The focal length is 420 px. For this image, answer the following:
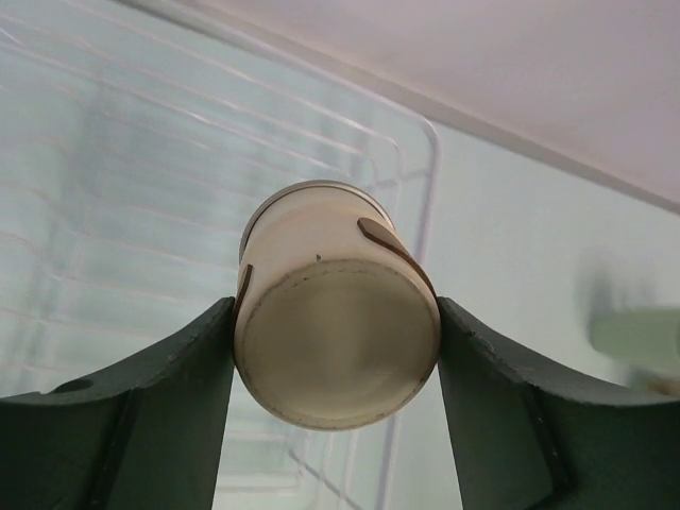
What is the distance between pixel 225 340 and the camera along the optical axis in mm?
127

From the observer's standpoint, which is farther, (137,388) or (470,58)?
(470,58)

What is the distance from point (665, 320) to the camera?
0.452 meters

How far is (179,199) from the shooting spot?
0.321 metres

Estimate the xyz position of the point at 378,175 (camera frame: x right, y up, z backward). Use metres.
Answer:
(0.034, 0.080, -0.403)

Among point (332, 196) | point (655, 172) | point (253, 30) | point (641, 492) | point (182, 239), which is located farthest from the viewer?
point (655, 172)

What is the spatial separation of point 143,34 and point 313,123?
148mm

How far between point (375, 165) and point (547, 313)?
29.0 cm

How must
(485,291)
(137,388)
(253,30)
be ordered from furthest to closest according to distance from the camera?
1. (485,291)
2. (253,30)
3. (137,388)

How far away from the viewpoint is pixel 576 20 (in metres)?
0.330

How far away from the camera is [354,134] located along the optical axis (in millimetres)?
393

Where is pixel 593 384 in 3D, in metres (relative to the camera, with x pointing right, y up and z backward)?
(0.045, -0.023, -0.074)

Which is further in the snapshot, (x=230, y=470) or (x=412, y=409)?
(x=412, y=409)

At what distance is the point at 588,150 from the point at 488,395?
548 millimetres

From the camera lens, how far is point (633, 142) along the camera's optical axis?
508 millimetres

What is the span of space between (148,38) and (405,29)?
0.698ft

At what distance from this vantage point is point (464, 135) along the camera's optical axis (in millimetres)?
456

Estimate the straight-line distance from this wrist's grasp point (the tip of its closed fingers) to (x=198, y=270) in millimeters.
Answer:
209

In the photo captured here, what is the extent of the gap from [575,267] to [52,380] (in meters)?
0.563

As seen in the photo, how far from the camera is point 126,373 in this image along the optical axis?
84 millimetres

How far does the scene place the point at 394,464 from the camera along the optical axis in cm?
39.9

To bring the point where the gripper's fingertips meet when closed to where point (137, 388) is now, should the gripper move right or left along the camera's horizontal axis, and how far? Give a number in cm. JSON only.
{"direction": "left", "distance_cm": 3.5}

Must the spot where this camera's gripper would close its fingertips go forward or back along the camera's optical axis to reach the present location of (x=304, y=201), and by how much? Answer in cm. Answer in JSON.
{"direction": "forward", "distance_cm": 2.0}

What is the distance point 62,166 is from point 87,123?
0.036 meters

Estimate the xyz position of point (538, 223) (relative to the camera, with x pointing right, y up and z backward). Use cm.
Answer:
(23.6, 4.2, -50.2)

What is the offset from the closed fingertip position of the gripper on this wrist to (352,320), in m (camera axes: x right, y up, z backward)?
(0.004, 0.000, 0.027)

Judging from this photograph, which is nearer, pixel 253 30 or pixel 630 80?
pixel 253 30
